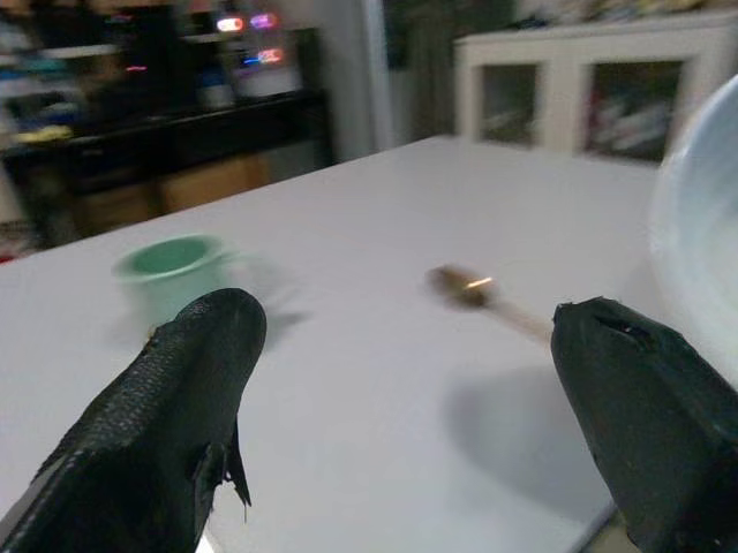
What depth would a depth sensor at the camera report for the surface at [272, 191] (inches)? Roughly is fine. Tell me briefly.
Around 32in.
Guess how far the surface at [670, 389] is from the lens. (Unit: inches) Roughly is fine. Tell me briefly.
I'd estimate 3in.
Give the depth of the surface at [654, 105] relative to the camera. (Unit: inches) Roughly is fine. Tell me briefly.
Estimated at 41in.
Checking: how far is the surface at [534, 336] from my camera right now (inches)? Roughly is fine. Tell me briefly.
The surface at [534, 336] sits about 15in away.
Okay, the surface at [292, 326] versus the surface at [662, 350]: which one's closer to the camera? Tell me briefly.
The nearer one is the surface at [662, 350].
